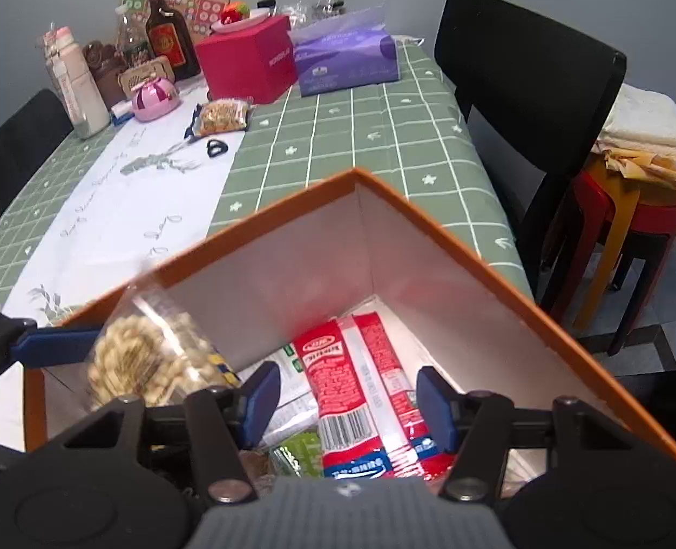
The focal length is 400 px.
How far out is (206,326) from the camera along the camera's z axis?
0.731 ft

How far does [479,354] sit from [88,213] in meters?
0.507

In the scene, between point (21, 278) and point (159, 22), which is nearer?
point (21, 278)

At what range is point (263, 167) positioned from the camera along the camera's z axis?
44.4 centimetres

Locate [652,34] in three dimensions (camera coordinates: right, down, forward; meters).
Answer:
(0.773, -0.602, 0.633)

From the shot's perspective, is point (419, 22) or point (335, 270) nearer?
point (335, 270)

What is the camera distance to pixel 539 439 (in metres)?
0.078

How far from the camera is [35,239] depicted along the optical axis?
18.11 inches

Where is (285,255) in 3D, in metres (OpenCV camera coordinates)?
(-0.029, -0.011, 0.223)

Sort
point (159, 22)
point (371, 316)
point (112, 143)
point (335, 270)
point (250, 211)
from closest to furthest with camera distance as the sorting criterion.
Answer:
point (335, 270)
point (371, 316)
point (250, 211)
point (112, 143)
point (159, 22)

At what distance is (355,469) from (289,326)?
112 millimetres

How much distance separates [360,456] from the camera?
175 millimetres

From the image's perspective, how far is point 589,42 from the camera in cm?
31.1

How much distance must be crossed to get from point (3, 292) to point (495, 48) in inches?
29.35

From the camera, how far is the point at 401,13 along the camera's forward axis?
27.67 inches

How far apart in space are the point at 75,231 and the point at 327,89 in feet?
1.326

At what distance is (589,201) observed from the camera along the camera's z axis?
0.695 metres

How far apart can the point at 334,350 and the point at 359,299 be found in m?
0.056

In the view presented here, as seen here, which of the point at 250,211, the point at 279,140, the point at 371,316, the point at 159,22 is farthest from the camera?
the point at 159,22

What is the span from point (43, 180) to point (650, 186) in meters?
1.132

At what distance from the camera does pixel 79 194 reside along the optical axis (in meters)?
0.512

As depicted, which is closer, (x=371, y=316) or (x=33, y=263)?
(x=371, y=316)

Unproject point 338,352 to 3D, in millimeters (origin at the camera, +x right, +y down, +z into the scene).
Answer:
(0, 46, 237)
